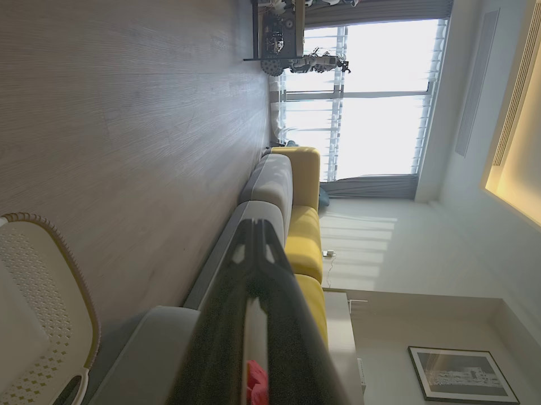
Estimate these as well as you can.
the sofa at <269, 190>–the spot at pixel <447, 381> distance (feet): 6.2
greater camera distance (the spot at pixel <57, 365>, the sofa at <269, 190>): sofa at <269, 190>
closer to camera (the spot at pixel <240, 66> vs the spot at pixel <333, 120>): spot at pixel <240, 66>
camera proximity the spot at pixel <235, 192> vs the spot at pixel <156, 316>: spot at pixel <156, 316>
